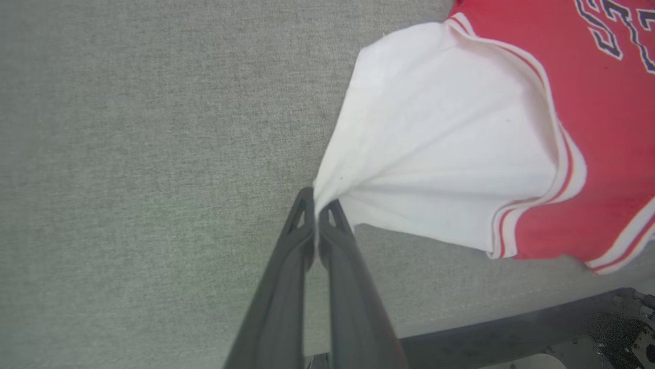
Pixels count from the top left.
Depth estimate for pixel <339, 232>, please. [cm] 7.9 cm
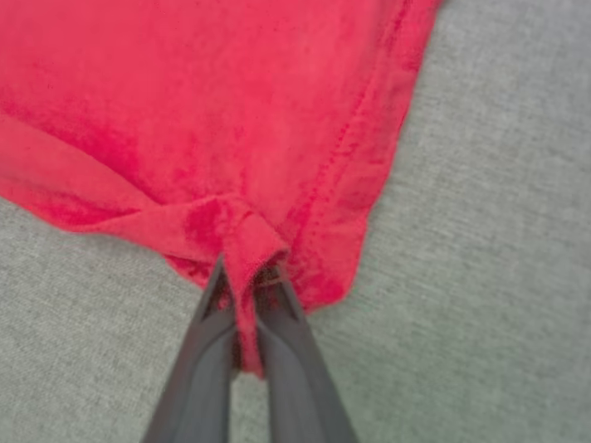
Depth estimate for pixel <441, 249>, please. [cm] 13.1 cm
